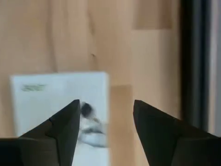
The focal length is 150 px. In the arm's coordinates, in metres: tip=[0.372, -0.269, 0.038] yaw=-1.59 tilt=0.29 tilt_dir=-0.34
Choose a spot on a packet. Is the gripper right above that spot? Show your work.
Packet: pixel (59, 103)
Spot straight below the gripper: (101, 96)
Error right in the picture ~ -0.043 m
Error up in the picture ~ -0.007 m
Picture right, in the arm's axes = (cos(yaw), sin(yaw)) = (cos(-1.59), sin(-1.59)) = (-0.019, -1.000)
Picture up, in the arm's axes = (-sin(yaw), cos(yaw)) = (1.000, -0.019)
Move = error right * picture right + error up * picture up = -0.043 * (-0.019, -1.000) + (-0.007) * (1.000, -0.019) = (-0.006, 0.043) m
Goal = tip + move = (0.372, -0.269) + (-0.006, 0.043) = (0.366, -0.226) m
Length of the move = sqrt((-0.006)**2 + 0.043**2) = 0.043 m
Lined up (within 0.02 m)? 0.043 >= 0.02, so no
